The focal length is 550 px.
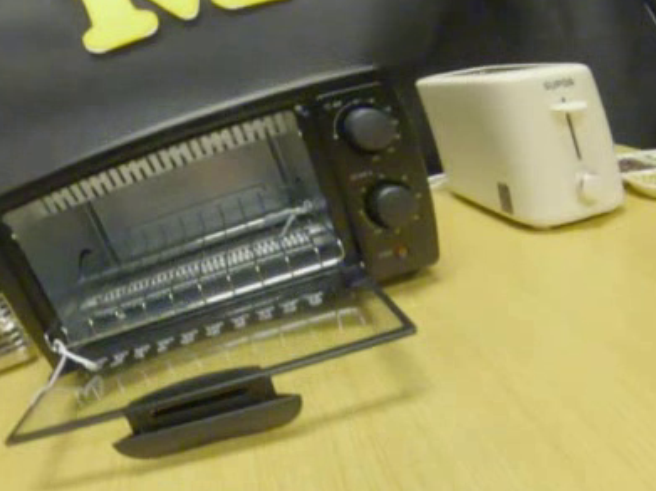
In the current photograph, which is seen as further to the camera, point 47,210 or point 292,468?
point 47,210

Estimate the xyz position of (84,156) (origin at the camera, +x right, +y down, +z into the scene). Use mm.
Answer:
(-166, -81, 365)

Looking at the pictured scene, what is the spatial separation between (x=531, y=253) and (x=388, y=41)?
0.502 metres

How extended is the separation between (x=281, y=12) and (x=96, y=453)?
72.1 cm

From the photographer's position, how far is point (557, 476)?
0.687 ft

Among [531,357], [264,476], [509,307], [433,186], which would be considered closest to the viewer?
[264,476]

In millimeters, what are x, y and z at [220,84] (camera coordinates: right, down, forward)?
(-134, -269, 748)

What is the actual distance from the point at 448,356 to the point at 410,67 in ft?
2.022

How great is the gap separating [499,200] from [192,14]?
1.721 feet

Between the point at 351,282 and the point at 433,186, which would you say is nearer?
the point at 351,282

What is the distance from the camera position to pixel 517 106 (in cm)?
43.2

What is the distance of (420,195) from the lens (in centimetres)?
40.4

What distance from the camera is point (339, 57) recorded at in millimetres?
777

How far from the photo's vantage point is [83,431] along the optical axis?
13.36 inches

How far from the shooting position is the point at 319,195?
1.405 ft

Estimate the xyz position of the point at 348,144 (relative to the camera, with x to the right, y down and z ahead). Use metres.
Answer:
(0.017, -0.082, 0.386)

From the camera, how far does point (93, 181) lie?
37.2 centimetres

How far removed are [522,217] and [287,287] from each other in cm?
23.1

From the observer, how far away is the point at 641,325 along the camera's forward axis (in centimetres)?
30.3

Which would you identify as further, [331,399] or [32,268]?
[32,268]

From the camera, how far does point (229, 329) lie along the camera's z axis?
43.2cm

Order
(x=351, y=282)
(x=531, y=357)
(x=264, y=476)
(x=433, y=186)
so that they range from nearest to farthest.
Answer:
(x=264, y=476), (x=531, y=357), (x=351, y=282), (x=433, y=186)

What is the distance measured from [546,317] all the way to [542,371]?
0.210 ft
